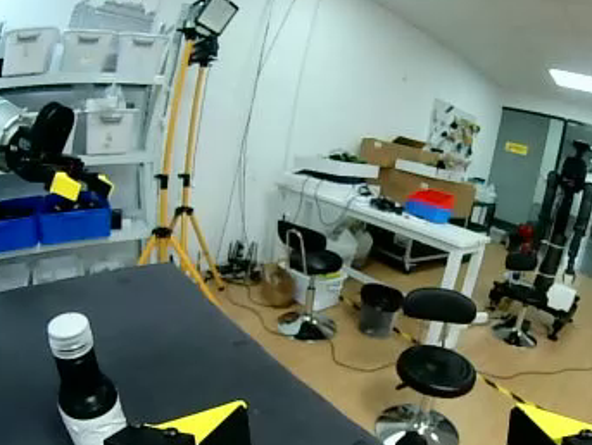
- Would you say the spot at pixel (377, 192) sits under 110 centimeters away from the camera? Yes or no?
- no
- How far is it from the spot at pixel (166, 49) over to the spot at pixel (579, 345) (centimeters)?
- About 343.7 centimeters, straight-line.
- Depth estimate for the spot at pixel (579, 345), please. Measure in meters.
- Its depth is about 2.028 meters.
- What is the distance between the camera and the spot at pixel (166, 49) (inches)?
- I'd say 69.9 inches.
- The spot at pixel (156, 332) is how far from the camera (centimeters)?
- Looks like 60.8 centimeters.
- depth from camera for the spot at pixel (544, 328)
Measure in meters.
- It's about 2.308 meters away.
